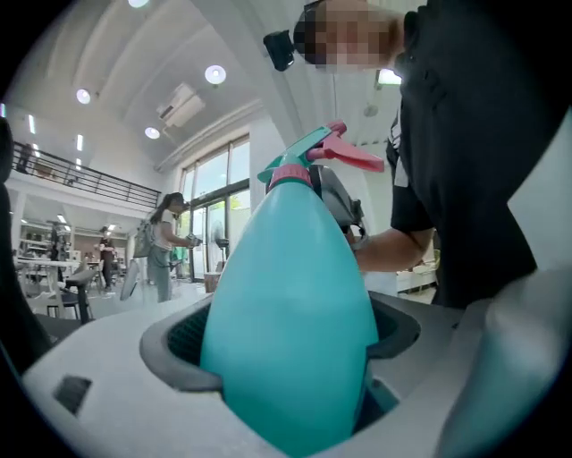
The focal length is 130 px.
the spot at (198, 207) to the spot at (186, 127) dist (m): 2.7
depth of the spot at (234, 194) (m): 3.5
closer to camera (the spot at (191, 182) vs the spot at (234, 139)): spot at (234, 139)
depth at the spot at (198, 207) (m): 3.9
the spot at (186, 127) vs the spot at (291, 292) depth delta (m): 3.0
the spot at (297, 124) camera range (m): 1.7
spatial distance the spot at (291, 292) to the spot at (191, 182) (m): 5.6
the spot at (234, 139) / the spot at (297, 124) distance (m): 2.9
